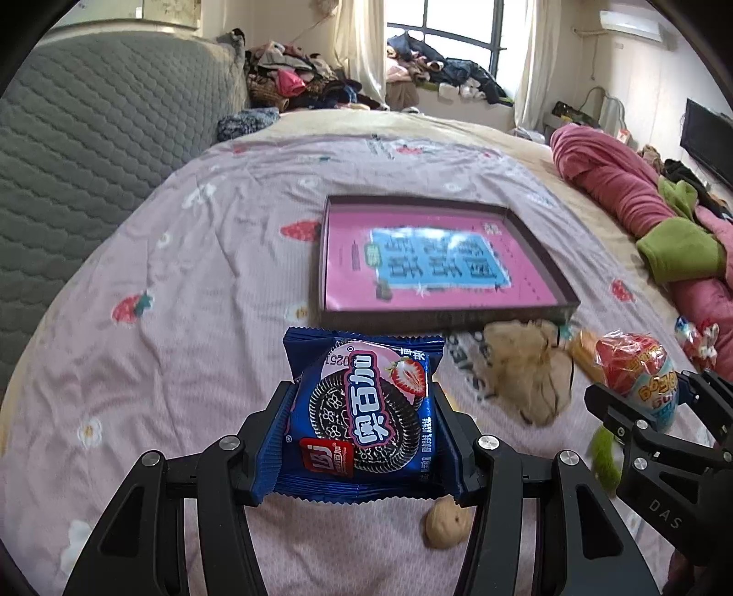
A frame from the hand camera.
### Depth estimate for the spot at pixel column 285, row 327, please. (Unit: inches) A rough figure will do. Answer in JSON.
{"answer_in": 10}

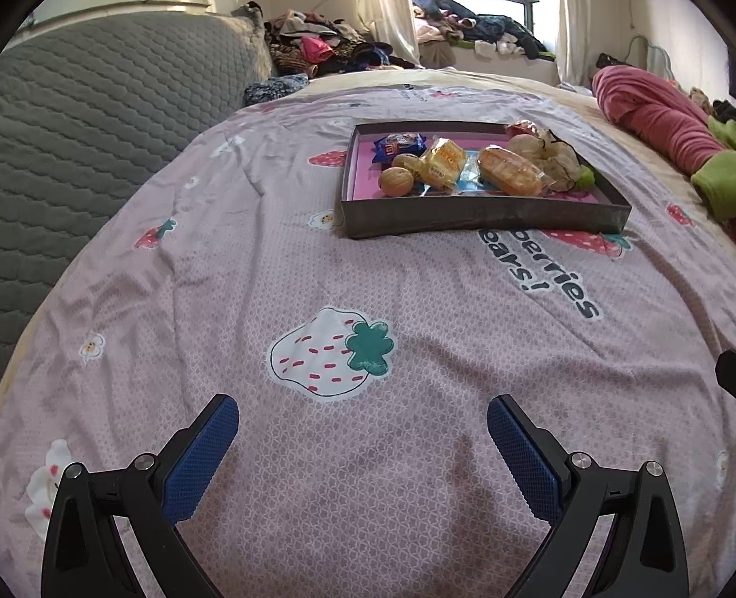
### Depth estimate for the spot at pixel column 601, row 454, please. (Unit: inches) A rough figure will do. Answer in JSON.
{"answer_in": 4}

